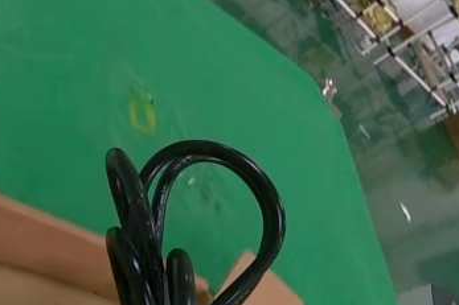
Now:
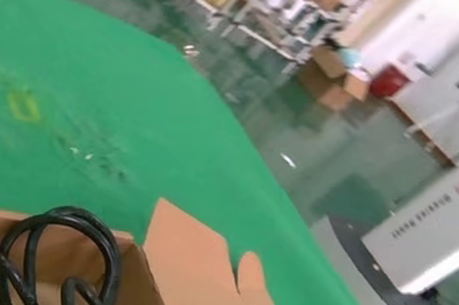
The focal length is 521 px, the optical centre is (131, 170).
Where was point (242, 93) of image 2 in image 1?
[377, 127]
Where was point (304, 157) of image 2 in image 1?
[425, 213]
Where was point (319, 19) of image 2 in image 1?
out of view
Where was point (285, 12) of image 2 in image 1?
[452, 53]
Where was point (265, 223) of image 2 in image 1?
[353, 293]
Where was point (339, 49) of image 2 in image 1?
out of view
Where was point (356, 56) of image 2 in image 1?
out of view
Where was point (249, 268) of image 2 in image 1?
out of view
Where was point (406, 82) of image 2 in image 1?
out of view
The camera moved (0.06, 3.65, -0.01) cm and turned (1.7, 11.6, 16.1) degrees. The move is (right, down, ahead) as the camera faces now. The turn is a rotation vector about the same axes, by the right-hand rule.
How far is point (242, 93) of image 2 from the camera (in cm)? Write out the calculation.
Match in image 1: (377, 127)
Lens distortion: small
Without the rotation = (377, 127) rotated by (-1.7, -11.6, -16.1) degrees = (241, 97)
Disparity in y = 97 - 93 = 4 px, too small to triangulate
Depth ~ 400.5 cm
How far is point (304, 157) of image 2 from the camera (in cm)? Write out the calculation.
Match in image 1: (425, 213)
Lens distortion: small
Without the rotation = (425, 213) rotated by (-1.7, -11.6, -16.1) degrees = (302, 162)
Disparity in y = 162 - 157 = 5 px, too small to triangulate
Depth ~ 379.7 cm
